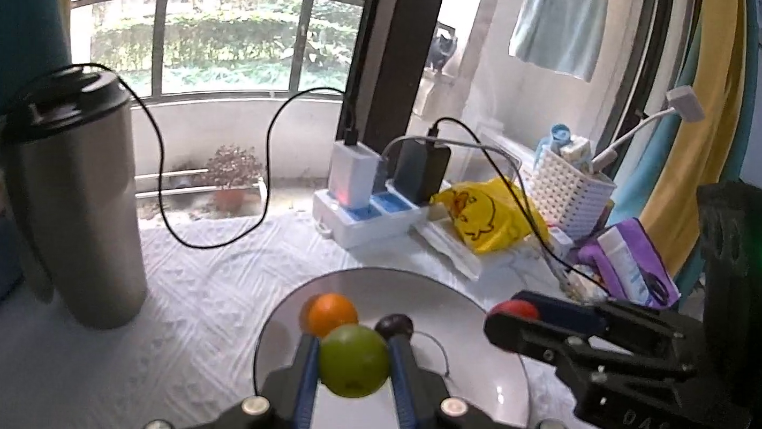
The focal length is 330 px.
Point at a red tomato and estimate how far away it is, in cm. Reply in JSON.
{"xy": [519, 307], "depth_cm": 15.9}
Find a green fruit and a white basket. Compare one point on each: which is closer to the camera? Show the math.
Green fruit: at (352, 353), depth ≈ 11.4 cm
White basket: at (569, 198), depth ≈ 35.0 cm
Comparison: 11.4 < 35.0
Answer: green fruit
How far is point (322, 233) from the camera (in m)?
0.326
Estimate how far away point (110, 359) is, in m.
0.173
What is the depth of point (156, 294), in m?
0.226
